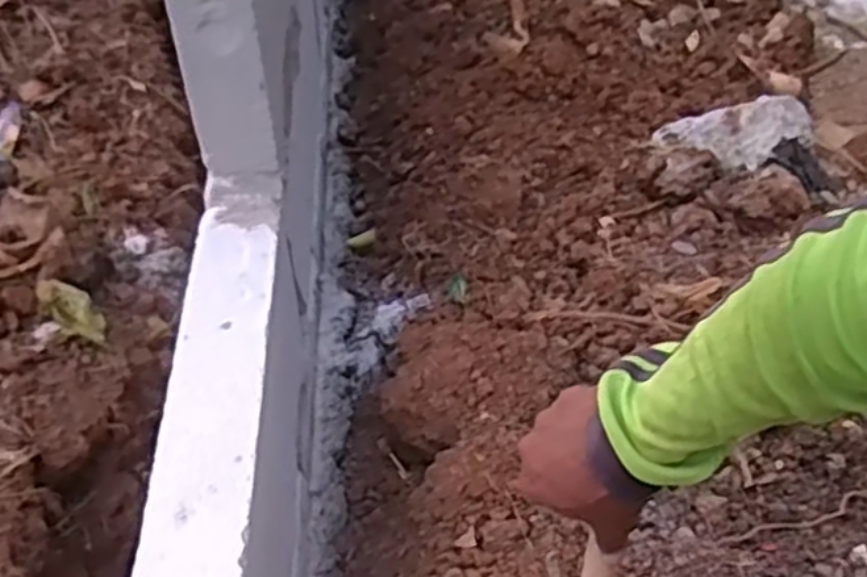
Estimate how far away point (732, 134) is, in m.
1.322
